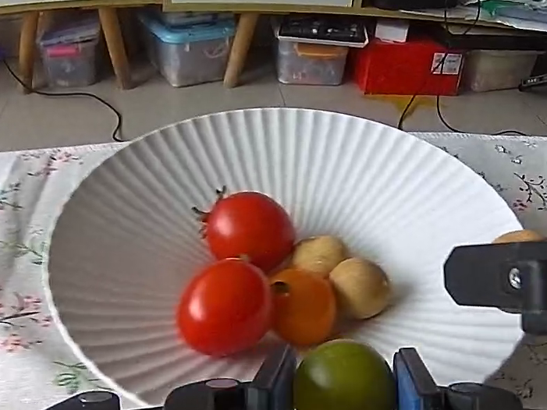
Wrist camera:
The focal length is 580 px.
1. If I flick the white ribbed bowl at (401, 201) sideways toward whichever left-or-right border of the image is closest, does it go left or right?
Right
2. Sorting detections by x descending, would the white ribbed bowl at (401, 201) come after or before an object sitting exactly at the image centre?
Before
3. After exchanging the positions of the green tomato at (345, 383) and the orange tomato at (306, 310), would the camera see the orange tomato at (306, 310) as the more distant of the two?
No
